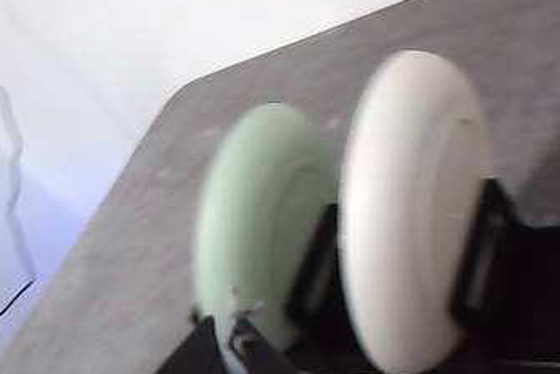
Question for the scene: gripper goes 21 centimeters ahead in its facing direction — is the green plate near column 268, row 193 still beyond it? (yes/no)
Yes.
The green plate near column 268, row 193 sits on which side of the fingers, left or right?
Right.
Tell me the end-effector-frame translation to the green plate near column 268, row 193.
Right: 2.9 centimeters / down: 11.4 centimeters / forward: 35.9 centimeters.
